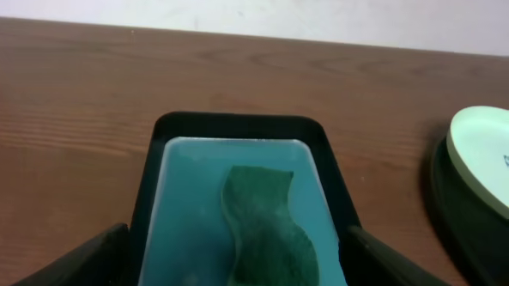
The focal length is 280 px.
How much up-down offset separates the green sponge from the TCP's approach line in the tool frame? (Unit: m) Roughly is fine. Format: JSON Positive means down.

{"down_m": 0.10}

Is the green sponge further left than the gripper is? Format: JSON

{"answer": false}

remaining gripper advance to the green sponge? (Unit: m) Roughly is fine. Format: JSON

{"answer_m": 0.08}

